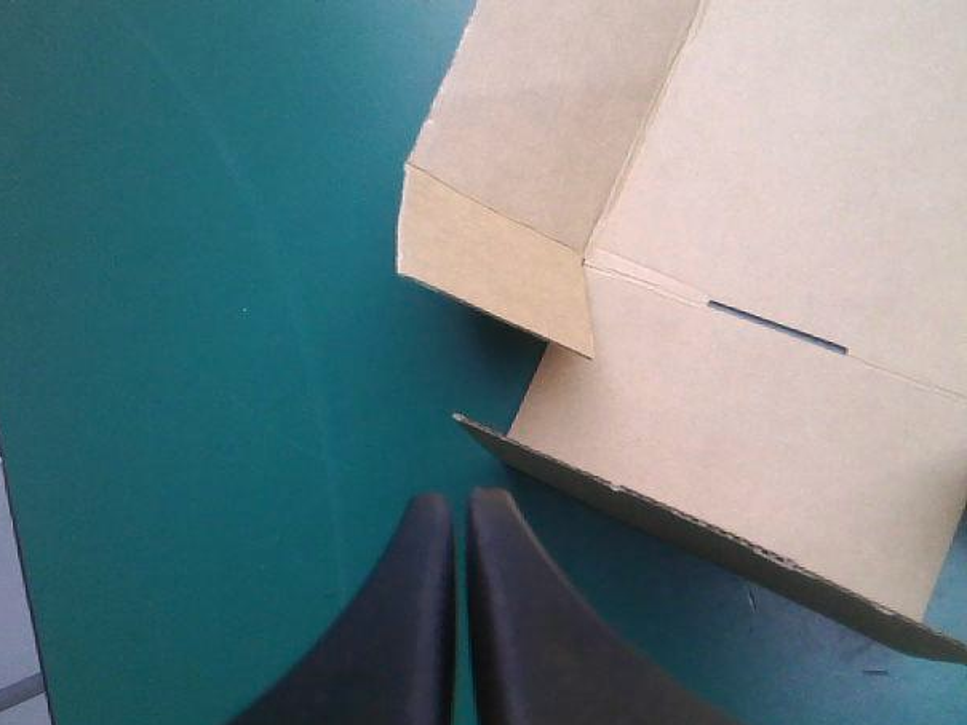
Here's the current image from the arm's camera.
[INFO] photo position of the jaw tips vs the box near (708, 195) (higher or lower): lower
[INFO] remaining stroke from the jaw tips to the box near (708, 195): 0.266 meters
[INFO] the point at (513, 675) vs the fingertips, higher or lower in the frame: lower
